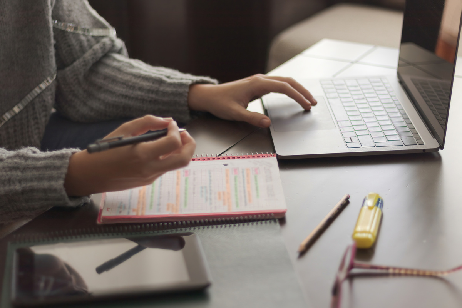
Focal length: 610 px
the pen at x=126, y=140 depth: 0.633 m.
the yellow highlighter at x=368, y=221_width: 0.024 m.
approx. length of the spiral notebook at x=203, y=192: 0.203 m.
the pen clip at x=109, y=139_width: 0.004 m.
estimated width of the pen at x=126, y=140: 0.010 m.
